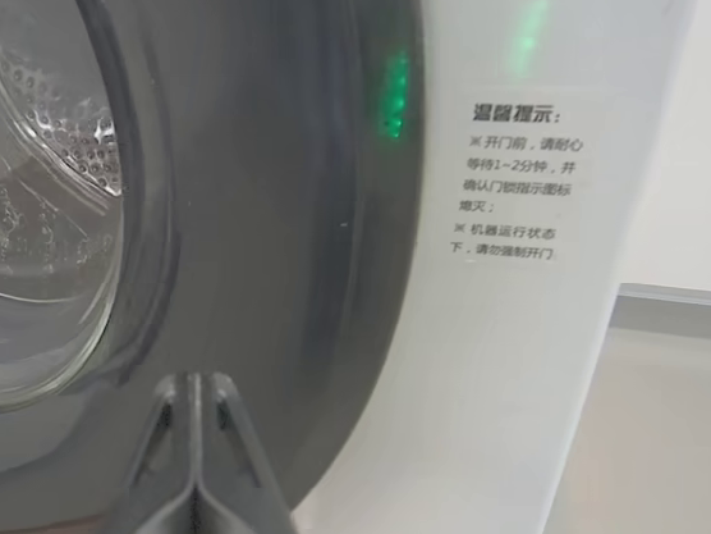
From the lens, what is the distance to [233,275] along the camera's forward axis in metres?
0.171

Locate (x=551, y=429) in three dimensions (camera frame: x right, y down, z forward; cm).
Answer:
(6.0, 5.1, 21.4)

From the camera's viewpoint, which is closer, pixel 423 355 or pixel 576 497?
pixel 423 355

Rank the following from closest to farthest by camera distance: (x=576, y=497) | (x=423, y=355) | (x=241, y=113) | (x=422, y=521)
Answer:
(x=241, y=113), (x=423, y=355), (x=422, y=521), (x=576, y=497)

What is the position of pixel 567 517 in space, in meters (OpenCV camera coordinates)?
(0.187, 0.224, 0.599)

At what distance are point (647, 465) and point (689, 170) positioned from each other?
0.327 m

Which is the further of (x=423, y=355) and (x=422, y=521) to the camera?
(x=422, y=521)

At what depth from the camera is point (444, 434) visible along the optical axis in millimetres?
219

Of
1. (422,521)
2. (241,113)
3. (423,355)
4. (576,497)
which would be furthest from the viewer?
(576,497)

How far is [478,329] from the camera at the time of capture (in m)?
0.199

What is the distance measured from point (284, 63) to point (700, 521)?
0.608 m

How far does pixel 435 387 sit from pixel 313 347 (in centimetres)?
5.1

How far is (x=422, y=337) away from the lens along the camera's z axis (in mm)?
202

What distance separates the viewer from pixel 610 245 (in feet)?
0.610

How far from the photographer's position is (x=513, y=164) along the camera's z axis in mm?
179

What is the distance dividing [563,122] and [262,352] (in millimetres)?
92

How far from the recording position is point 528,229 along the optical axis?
0.608 feet

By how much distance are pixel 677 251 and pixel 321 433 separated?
2.463 feet

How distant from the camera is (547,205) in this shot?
0.598ft

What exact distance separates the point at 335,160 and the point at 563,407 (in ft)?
0.357

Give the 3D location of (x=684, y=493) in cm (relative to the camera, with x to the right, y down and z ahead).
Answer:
(29.2, 20.7, 63.2)

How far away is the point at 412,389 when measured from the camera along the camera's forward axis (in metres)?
0.211

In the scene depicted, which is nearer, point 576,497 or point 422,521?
point 422,521
